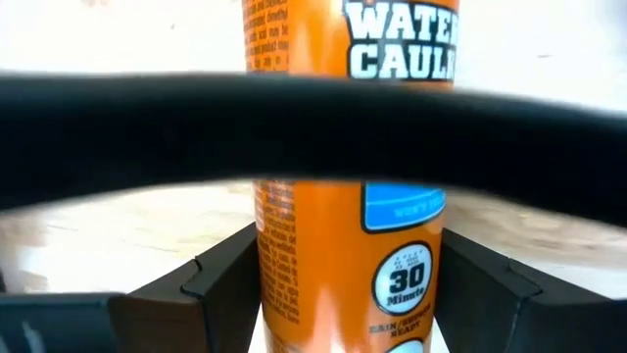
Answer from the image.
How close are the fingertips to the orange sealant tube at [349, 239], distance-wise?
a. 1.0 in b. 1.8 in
b
